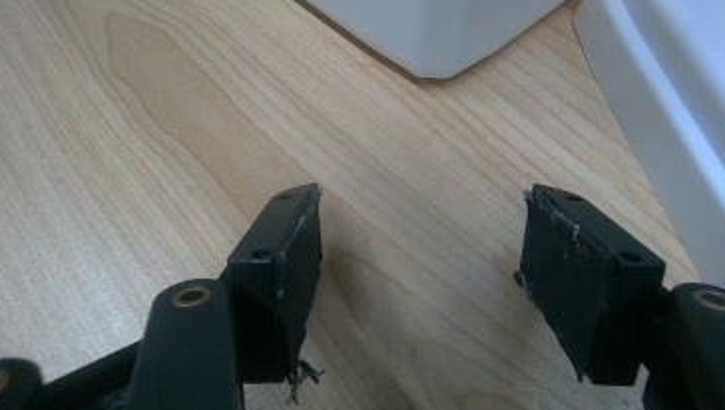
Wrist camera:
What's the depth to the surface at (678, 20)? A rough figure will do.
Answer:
0.11 m.
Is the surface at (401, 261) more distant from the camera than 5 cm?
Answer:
Yes.
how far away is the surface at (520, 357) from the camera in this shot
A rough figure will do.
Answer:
0.10 m.
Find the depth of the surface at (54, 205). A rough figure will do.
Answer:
0.12 m.
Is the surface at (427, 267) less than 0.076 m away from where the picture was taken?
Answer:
No.
